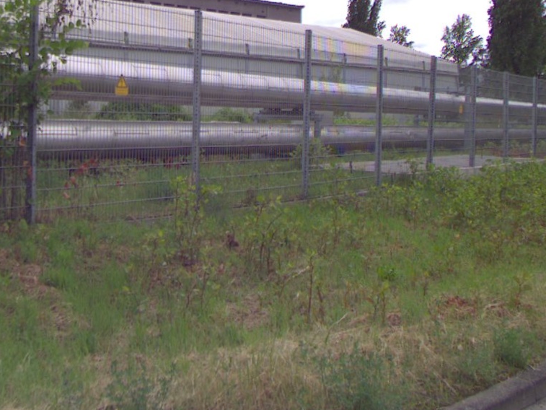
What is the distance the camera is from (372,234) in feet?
29.3

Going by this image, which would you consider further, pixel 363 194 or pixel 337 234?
pixel 363 194

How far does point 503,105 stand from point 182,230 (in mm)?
13055

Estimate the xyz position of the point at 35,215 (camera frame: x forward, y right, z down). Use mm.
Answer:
(7144, -2444, 124)

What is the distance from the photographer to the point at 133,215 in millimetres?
8310

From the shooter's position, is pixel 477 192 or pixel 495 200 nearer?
pixel 495 200

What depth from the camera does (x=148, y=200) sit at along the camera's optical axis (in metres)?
8.99

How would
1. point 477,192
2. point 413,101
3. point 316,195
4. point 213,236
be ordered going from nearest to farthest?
point 213,236 < point 316,195 < point 477,192 < point 413,101

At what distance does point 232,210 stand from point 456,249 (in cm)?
272

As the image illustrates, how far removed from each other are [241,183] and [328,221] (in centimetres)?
347

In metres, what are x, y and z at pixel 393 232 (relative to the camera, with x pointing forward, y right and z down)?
(9.10, 1.40, 0.29)

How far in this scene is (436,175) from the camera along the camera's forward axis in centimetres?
1304

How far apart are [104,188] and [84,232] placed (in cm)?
272

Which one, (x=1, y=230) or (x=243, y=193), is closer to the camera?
(x=1, y=230)

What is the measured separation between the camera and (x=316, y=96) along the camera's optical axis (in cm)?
1120

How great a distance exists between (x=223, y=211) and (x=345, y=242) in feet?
5.17

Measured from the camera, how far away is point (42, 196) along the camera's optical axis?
28.8ft

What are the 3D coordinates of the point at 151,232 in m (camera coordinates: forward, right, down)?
(7.83, -1.34, 0.29)

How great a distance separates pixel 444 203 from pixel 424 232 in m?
2.72

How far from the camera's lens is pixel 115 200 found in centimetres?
888

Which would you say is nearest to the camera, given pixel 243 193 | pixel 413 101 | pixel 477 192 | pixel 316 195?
pixel 243 193

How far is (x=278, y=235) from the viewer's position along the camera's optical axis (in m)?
8.42

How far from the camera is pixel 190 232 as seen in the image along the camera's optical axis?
26.6ft
